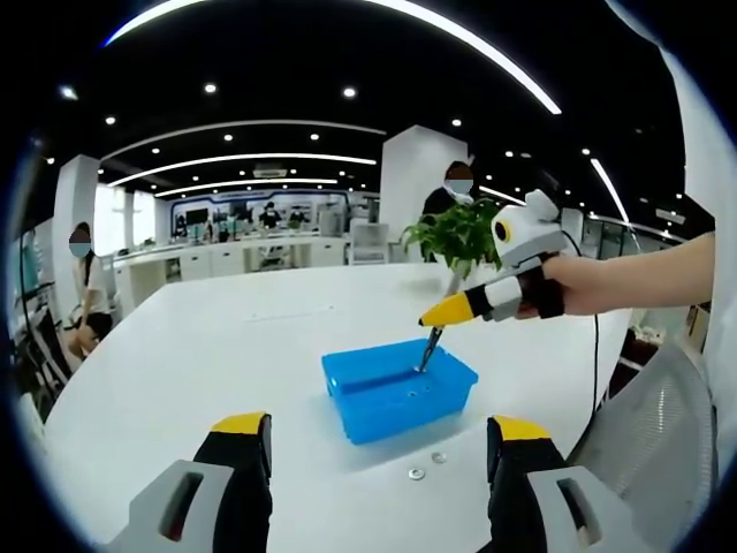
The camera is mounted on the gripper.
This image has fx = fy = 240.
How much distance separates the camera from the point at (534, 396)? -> 11.6 in
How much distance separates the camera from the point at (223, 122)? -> 90.6 in
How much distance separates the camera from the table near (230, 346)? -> 15.6 in
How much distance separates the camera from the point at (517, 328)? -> 21.3 in
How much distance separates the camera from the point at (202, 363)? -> 12.9 in
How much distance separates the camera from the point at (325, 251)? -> 109.6 in
